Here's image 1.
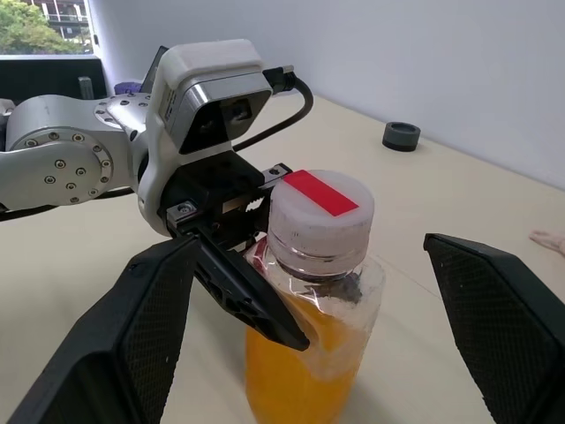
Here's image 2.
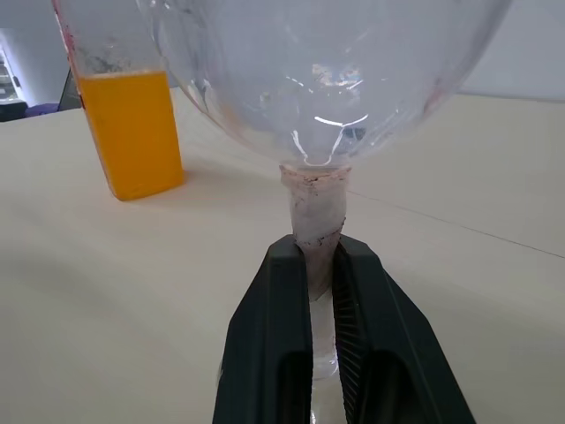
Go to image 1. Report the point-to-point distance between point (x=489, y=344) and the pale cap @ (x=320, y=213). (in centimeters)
6.6

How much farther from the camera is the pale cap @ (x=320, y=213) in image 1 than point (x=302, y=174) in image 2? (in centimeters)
5.1

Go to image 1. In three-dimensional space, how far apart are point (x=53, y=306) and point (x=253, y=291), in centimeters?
23.5

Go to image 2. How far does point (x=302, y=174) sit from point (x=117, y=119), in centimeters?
20.1

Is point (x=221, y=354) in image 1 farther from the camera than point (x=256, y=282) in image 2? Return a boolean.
True

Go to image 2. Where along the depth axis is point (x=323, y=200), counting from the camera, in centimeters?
7.6

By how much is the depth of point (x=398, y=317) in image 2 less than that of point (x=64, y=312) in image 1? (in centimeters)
22.0

